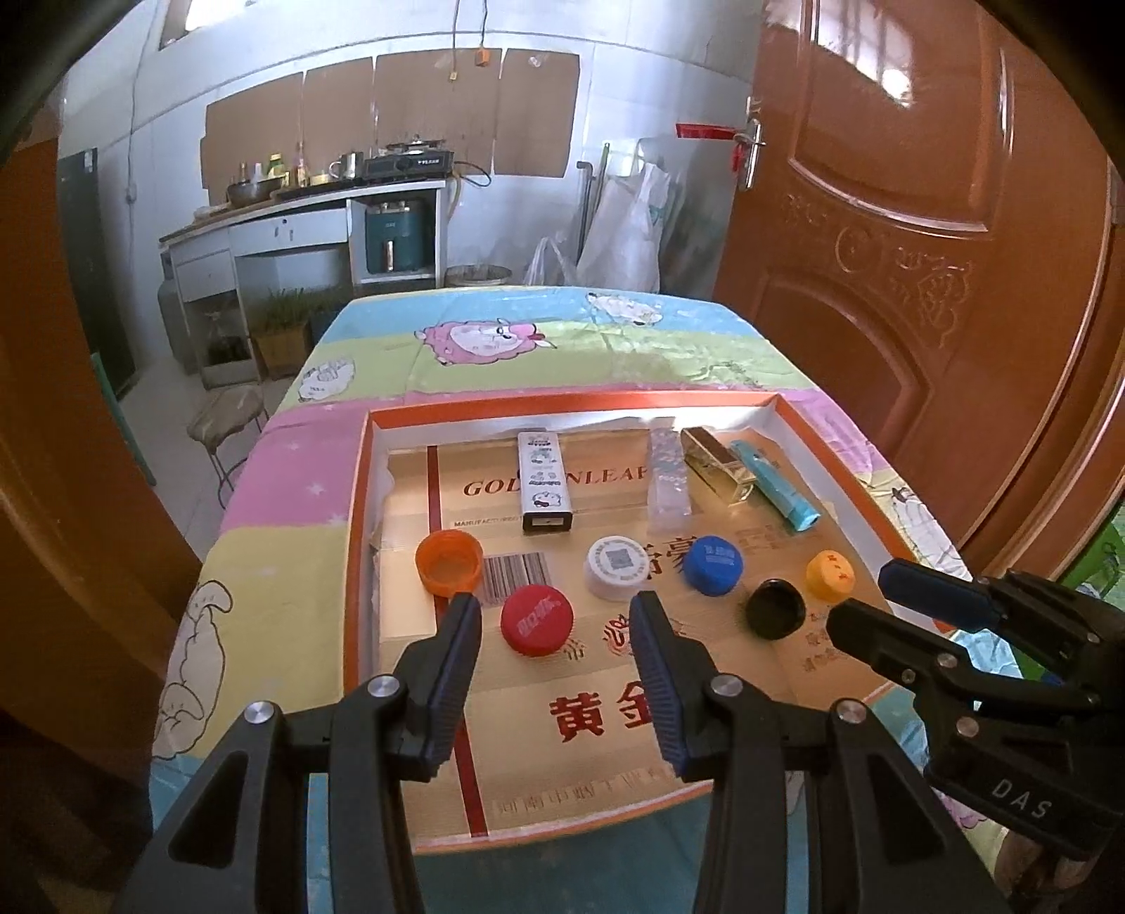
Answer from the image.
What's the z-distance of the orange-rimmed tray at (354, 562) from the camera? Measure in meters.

roughly 0.171 m

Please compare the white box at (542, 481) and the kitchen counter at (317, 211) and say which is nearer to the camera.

the white box

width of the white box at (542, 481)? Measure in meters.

roughly 0.025 m

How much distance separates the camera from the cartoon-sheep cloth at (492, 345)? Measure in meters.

roughly 0.384 m

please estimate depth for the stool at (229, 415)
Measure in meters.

roughly 0.885 m

